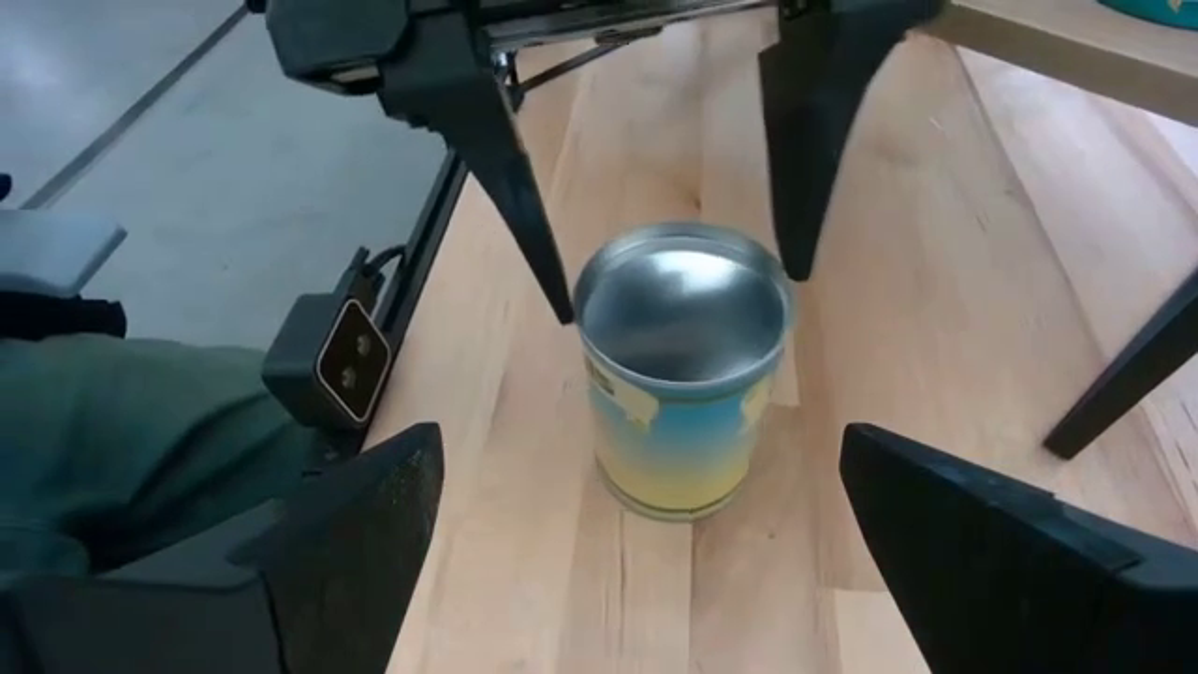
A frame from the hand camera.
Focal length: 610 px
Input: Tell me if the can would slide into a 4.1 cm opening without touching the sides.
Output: no
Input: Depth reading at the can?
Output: approx. 17.3 cm
